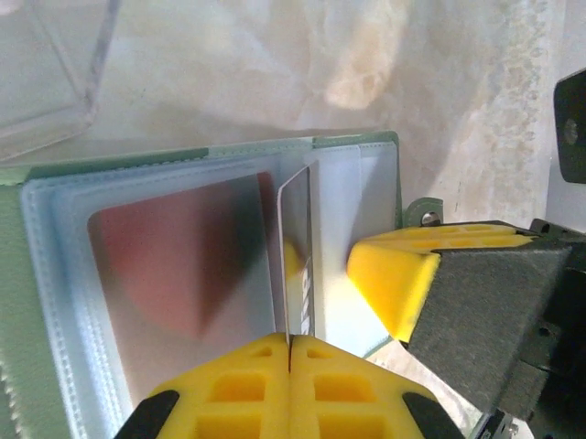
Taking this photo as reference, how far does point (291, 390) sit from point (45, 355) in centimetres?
5.6

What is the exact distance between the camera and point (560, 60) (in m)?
0.441

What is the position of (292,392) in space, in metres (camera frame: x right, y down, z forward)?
(0.001, 0.030, 0.064)

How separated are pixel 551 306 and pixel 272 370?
97 mm

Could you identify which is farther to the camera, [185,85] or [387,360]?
[387,360]

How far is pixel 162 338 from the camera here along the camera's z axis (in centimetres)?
9.8

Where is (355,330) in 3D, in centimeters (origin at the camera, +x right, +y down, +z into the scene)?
(3.1, 4.9, 16.3)

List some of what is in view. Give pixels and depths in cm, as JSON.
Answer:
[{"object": "card holder", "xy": [365, 201], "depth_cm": 15.6}]

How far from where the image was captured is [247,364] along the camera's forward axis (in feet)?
0.243

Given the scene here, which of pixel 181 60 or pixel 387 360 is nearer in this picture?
pixel 181 60

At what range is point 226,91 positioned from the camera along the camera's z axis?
0.343 feet

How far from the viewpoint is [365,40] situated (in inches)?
5.92

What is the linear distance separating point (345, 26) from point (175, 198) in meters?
0.099

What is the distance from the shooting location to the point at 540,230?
0.521ft

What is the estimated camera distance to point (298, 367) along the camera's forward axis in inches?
2.88

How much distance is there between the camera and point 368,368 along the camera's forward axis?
73mm

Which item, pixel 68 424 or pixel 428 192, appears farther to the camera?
pixel 428 192

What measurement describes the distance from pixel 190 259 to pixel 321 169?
6.0 centimetres
